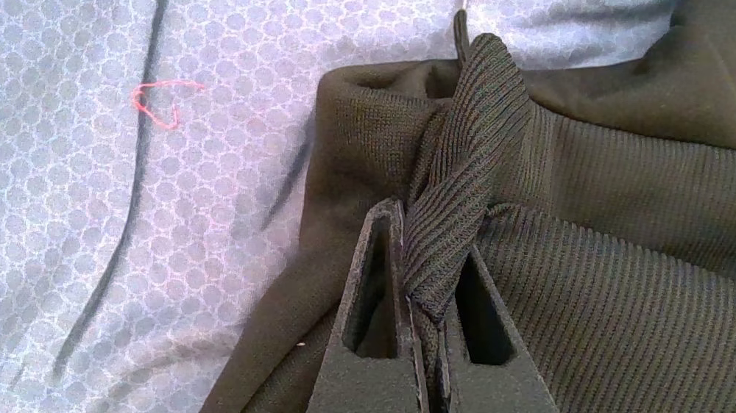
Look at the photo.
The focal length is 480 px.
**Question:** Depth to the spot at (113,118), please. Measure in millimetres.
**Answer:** 190 millimetres

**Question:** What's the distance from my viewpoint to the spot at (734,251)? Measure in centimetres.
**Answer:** 18.0 centimetres

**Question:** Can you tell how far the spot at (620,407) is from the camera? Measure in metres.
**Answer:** 0.137 metres

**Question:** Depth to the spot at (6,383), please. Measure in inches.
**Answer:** 6.5 inches

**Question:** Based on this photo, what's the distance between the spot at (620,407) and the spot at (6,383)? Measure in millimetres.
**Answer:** 205 millimetres

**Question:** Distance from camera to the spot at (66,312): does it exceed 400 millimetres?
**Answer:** Nope

